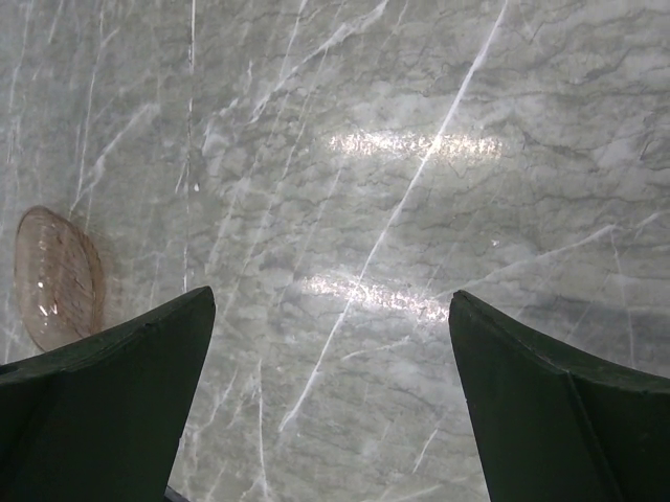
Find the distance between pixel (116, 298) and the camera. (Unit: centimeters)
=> 35.5 centimeters
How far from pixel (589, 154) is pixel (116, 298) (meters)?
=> 0.362 meters
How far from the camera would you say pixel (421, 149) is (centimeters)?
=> 20.2 centimeters
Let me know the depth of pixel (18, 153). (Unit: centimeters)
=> 42.1 centimeters
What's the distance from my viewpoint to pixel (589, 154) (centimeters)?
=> 16.6 centimeters
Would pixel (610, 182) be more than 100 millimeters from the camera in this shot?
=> yes
